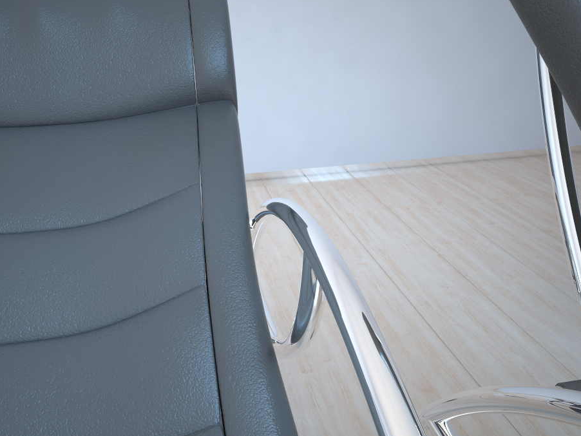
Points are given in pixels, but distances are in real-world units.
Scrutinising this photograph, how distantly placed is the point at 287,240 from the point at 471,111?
1568mm

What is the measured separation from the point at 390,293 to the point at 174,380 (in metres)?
1.23

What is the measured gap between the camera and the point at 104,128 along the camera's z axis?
1087mm

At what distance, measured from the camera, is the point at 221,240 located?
0.88 meters

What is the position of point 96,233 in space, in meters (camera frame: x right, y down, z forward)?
(-0.31, 0.03, 0.92)

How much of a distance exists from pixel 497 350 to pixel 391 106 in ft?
6.14

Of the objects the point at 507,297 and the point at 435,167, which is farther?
the point at 435,167

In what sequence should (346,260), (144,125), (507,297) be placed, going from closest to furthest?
(144,125) → (507,297) → (346,260)

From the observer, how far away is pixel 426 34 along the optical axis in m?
3.07

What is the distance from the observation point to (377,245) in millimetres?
2269

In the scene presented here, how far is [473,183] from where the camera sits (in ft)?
9.80

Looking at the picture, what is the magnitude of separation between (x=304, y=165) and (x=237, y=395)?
98.6 inches

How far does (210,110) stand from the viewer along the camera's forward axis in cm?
111

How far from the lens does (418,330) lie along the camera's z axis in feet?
5.50

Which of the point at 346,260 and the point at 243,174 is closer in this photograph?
the point at 243,174

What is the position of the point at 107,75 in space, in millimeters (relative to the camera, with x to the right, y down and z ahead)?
(-355, -278, 1099)

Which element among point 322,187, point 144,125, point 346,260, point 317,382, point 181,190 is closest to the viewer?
point 181,190

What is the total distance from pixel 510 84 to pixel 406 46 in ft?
2.23

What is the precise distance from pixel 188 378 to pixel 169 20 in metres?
0.72

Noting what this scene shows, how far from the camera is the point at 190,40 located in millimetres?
1119

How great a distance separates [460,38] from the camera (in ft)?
10.2

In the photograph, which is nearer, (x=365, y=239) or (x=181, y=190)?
(x=181, y=190)

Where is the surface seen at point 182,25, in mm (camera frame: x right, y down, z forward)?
(-214, -383, 1127)
